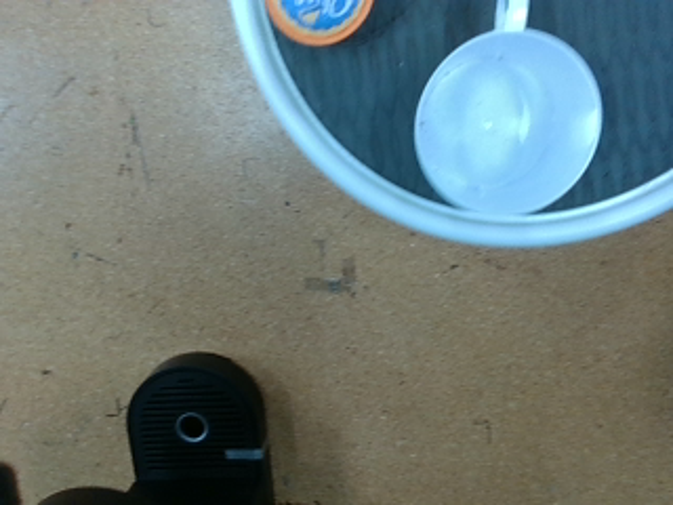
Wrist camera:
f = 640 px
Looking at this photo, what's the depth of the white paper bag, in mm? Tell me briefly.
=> I can't answer that: there isn't a white paper bag in the photo.
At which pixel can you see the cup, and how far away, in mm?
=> x=507, y=120, 324 mm
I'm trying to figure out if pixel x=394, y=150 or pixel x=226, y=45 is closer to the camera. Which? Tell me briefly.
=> Pixel x=394, y=150 is closest.
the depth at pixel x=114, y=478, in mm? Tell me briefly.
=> It's 626 mm away.
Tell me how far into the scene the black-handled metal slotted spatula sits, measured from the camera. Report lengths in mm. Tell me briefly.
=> I can't answer that: there isn't a black-handled metal slotted spatula in the photo.
